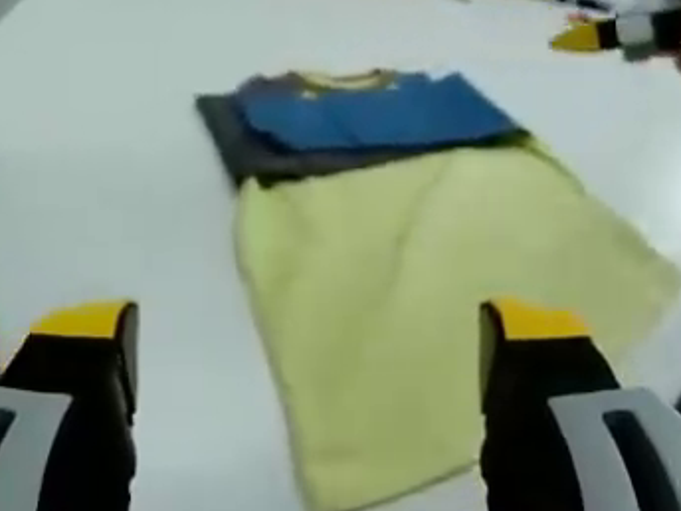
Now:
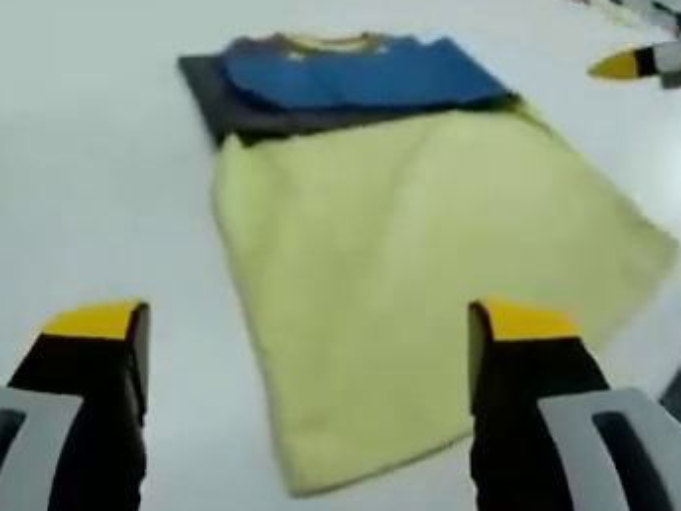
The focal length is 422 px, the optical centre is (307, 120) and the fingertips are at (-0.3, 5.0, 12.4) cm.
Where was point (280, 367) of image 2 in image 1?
[301, 402]
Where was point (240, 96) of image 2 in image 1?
[258, 137]
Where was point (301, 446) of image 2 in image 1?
[321, 474]
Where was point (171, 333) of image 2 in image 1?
[194, 370]
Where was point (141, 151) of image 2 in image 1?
[160, 191]
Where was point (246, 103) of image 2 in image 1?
[263, 145]
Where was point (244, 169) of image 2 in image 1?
[263, 211]
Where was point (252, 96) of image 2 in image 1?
[269, 137]
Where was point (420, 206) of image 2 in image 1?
[434, 245]
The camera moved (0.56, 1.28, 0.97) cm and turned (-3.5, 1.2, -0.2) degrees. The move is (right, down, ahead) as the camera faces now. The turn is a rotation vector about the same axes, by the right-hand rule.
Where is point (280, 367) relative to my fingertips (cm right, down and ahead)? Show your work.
Match in image 1: (301, 402)
Lens distortion: too large to triangulate
Estimated depth: about 18.1 cm
Right of the camera: about -1.3 cm
Down from the camera: about 12.1 cm
Offset = (right, down, depth) - fingertips = (-1.3, 12.1, 18.1) - (-0.3, 5.0, 12.4) = (-1.0, 7.1, 5.7) cm
Would closing now pinch that exact spot? no
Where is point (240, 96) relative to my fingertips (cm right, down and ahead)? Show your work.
Match in image 1: (258, 137)
Lens distortion: small
With the camera's turn undone = (258, 137) rotated by (3.5, -1.2, 0.2) degrees = (249, 111)
Disparity in y = 111 - 96 = 15 px
Pixels from centre = 111 - 120 = -9 px
Depth = (focal length * move down - pixels from centre * move ahead) / disparity = (422 * 1.28 - (-9) * 0.97) / 15 = (540.16 - (-8.73)) / 15 = 548.89 / 15 = 36.6 cm
Right of the camera = (x - centre x) * depth / focal length = (240 - 307) * 36.6 / 422 = -5.8 cm
Down from the camera = (y - centre y) * depth / focal length = (96 - 120) * 36.6 / 422 = -2.1 cm
Offset = (right, down, depth) - fingertips = (-5.8, -2.1, 36.6) - (-0.3, 5.0, 12.4) = (-5.5, -7.1, 24.2) cm
Would closing now pinch that exact spot? no
